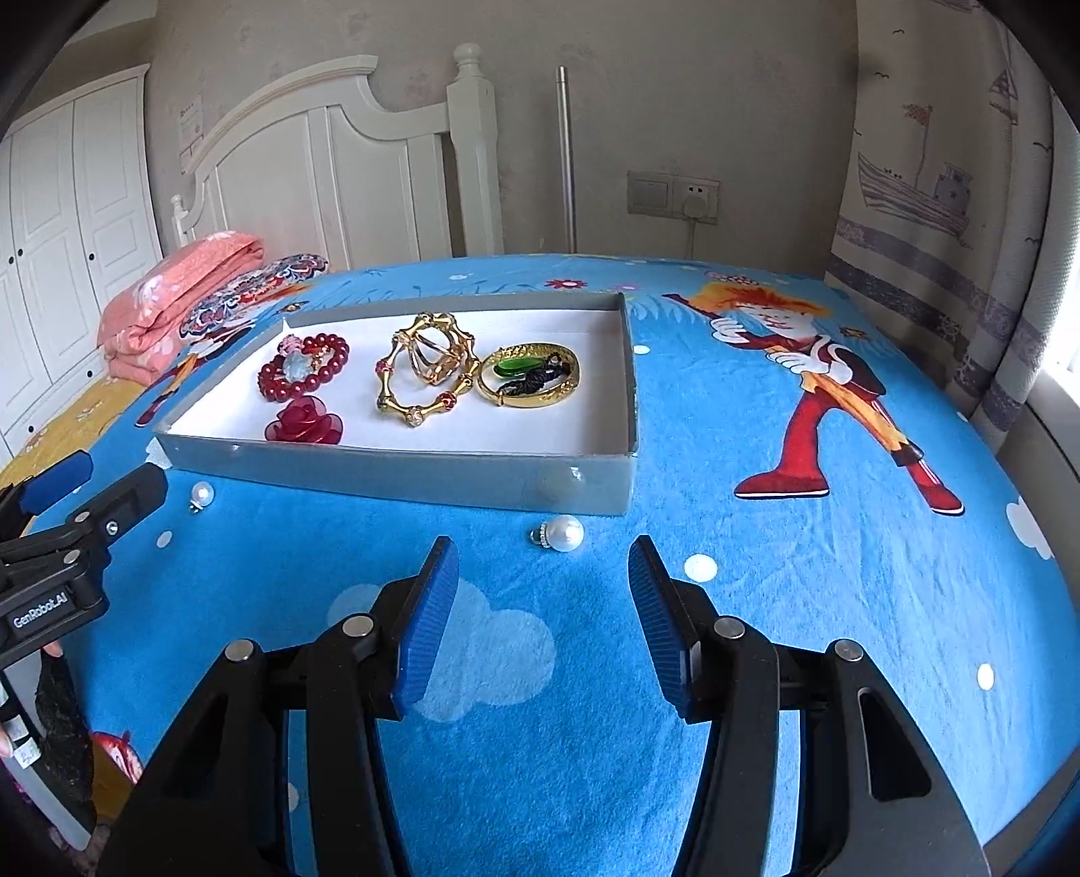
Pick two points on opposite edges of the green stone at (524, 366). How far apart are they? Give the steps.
Physical size ≈ 2.9 cm
Endpoints: (493, 369), (542, 365)
Size in pixels = √((542 − 493)² + (369 − 365)²) = 49 px
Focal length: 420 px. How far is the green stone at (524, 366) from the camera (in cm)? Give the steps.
Depth = focal length × physical size ÷ size in pixels = 420 × 2.9 ÷ 49 = 24.9 cm
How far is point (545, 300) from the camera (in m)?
0.280
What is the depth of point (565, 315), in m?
0.282
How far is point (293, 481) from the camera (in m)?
0.179
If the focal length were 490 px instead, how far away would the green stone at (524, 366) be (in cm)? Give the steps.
Depth = focal length × physical size ÷ size in pixels = 490 × 2.9 ÷ 49 = 29.0 cm
